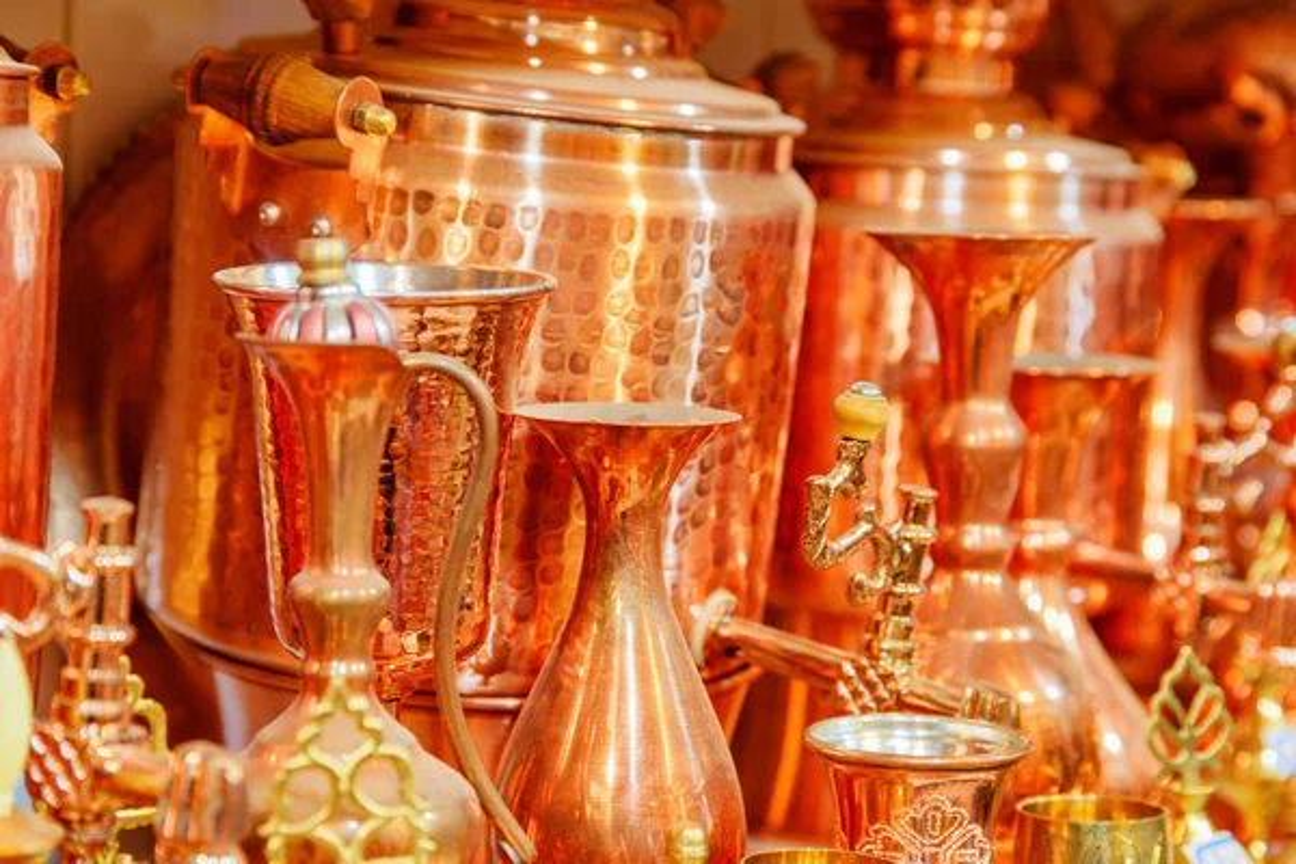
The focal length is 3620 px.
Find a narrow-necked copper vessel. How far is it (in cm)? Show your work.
Location: (983, 502)
Edges: (962, 238), (1009, 821)
Size in the image = sqrt((1009 - 962)^2 + (821 - 238)^2) = 585 px
Real size: about 23.0 cm
Distance = focal length * real size / size in the image = 3620 * 23.0 / 585 = 142.3 cm
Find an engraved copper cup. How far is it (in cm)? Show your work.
Location: (407, 456)
Edges: (381, 694), (420, 266)
Size in the image = sqrt((420 - 381)^2 + (694 - 266)^2) = 430 px
Real size: about 14.3 cm
Distance = focal length * real size / size in the image = 3620 * 14.3 / 430 = 120.4 cm
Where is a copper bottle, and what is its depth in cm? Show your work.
Location: (1050, 541)
Edges: (1050, 355), (1111, 791)
Size in the image = sqrt((1111 - 1050)^2 + (791 - 355)^2) = 440 px
Real size: about 18.3 cm
Distance = focal length * real size / size in the image = 3620 * 18.3 / 440 = 150.6 cm
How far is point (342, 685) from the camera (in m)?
1.107
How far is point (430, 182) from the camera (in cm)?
131.5
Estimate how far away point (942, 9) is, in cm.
164.2
